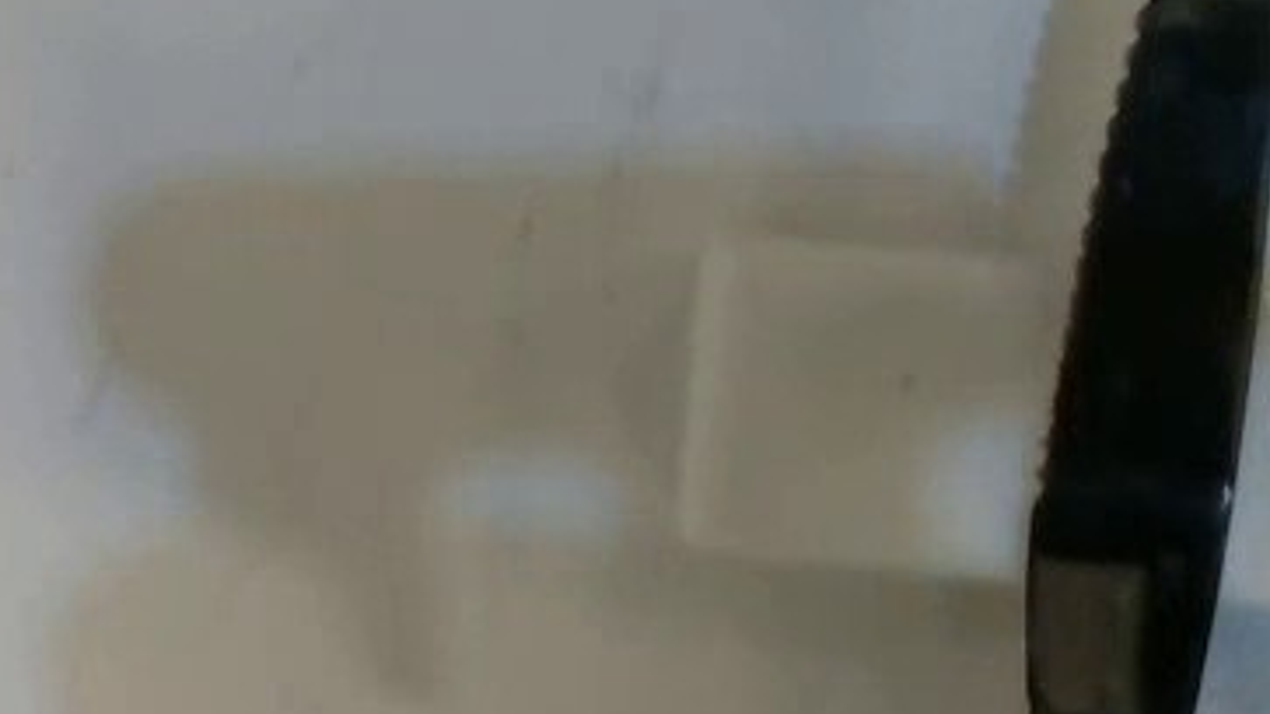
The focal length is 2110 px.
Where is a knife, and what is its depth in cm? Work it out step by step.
Pixel: (1138, 481)
Edges: (1050, 425), (1240, 455)
Span in the image = √((1240 - 1050)² + (455 - 425)²) = 192 px
Physical span ≈ 1.7 cm
Depth = focal length · physical span / span in the image = 2110 · 1.7 / 192 = 18.7 cm
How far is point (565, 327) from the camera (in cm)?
22.3
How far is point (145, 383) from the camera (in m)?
0.23
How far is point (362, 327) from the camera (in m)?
0.23
